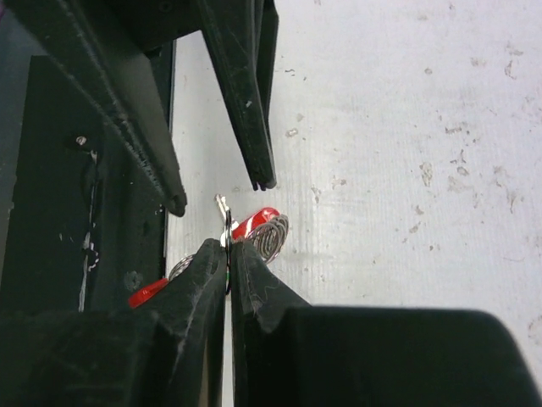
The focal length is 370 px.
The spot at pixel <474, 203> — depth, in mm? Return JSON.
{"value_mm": 334}
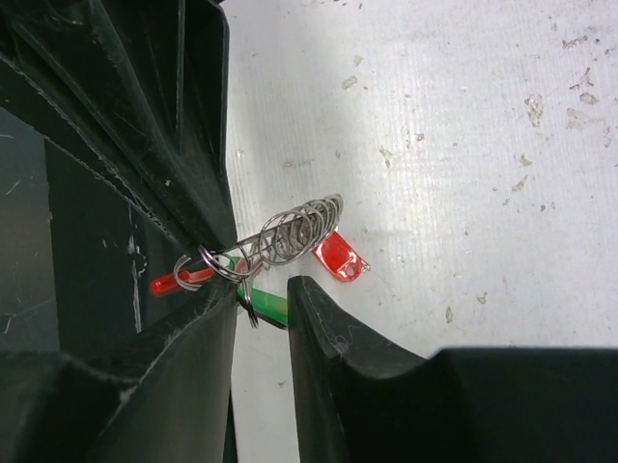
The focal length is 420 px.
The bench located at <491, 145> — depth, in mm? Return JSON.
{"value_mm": 291}
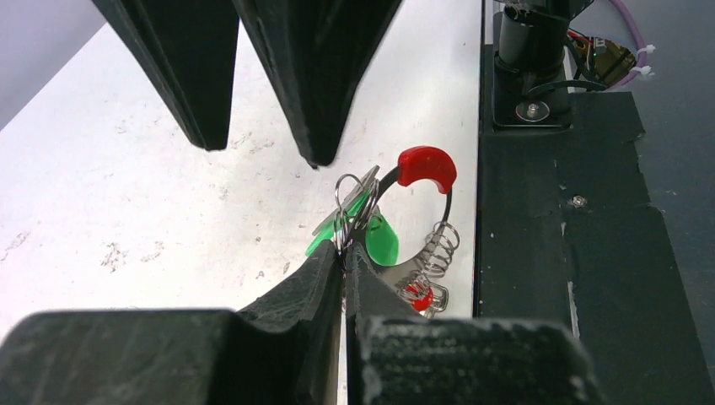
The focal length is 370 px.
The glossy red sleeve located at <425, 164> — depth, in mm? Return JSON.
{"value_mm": 174}
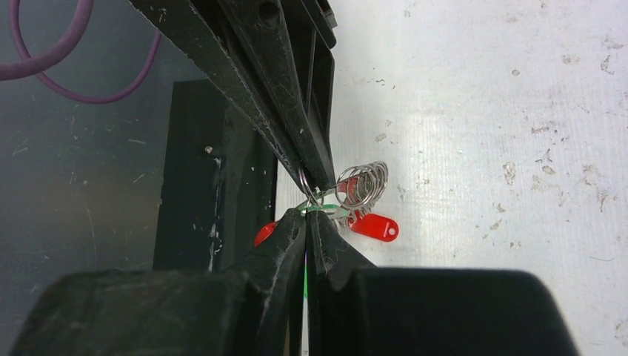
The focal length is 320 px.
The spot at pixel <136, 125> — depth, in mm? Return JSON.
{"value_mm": 391}
